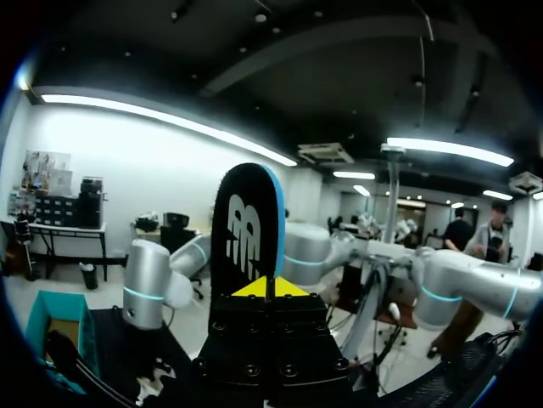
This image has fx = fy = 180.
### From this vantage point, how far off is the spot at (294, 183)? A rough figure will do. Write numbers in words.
Eighteen feet

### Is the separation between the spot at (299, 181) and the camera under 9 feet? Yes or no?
No

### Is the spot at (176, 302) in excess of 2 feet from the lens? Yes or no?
No

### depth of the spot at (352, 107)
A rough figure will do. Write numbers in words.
Nine feet

